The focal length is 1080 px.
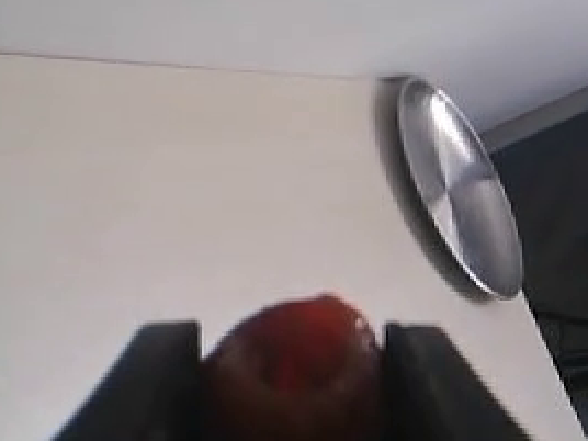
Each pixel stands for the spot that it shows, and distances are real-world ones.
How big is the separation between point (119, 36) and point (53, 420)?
0.197 meters

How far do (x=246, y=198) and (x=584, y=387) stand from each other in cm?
206.1

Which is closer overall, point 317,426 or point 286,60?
point 317,426

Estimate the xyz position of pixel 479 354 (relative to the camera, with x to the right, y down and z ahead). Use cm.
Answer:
(14.1, 10.1, 83.8)

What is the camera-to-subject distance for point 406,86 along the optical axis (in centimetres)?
89.7

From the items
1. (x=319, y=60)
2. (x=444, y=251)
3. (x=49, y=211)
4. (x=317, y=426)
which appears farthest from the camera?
(x=444, y=251)

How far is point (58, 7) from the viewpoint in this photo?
0.470 metres

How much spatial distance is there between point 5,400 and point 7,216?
80mm

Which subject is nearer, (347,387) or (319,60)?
(347,387)

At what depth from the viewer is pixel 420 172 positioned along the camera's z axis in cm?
86.5

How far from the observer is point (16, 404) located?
424 mm

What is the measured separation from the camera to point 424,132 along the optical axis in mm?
911

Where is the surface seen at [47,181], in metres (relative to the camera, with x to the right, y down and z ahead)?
(-0.112, -0.018, 0.488)

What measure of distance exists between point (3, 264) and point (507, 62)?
2.378 ft

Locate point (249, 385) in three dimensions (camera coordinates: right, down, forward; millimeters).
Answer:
(-4, 16, 106)

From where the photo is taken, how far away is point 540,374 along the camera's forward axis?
93.6 cm

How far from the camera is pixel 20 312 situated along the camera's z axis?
443mm

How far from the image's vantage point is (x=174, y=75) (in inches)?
24.31

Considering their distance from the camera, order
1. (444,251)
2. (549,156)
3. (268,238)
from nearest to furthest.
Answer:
(268,238) < (444,251) < (549,156)

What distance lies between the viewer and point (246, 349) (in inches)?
4.27

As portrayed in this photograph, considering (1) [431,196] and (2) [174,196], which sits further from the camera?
(1) [431,196]

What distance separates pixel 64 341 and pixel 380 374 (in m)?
0.366

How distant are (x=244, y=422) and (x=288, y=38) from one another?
57.1cm
